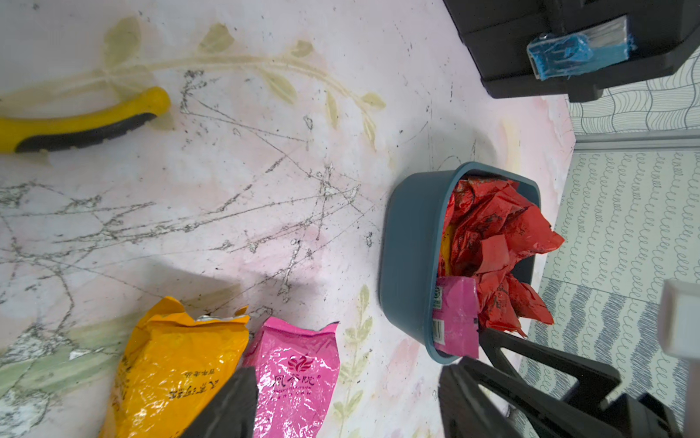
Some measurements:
How much further from the lens than the point at (675, 86) is the point at (648, 131)? Round it.
12cm
The point at (530, 239) and the point at (684, 42): distance? Round it.
19cm
What's the distance to the point at (530, 239) from the camera position? Round it.
33cm
Is the point at (289, 343) farther from the camera than the point at (684, 42), or is it the other way around?
the point at (684, 42)
What's the distance from my viewpoint to the point at (1, 199)? Round it.
12cm
